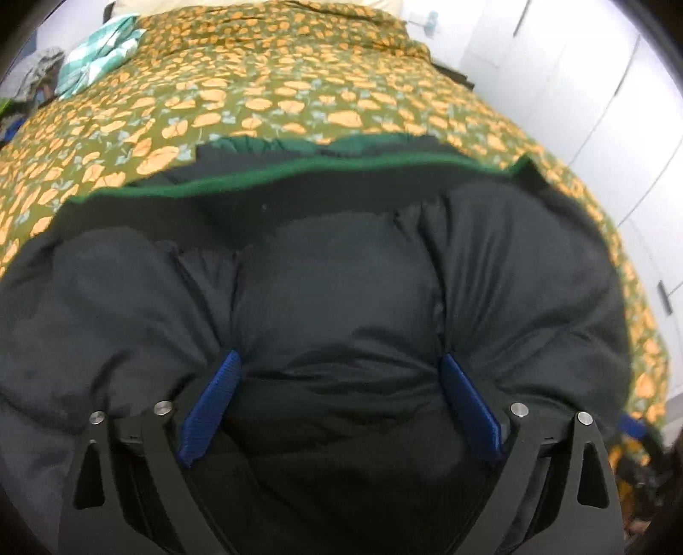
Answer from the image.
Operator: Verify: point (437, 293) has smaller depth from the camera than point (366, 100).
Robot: yes
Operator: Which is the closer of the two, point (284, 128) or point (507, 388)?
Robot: point (507, 388)
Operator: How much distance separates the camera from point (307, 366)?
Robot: 0.095 m
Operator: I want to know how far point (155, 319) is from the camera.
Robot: 0.092 m
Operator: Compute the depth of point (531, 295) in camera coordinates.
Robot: 0.098 m
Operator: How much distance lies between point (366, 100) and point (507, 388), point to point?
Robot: 0.430 m
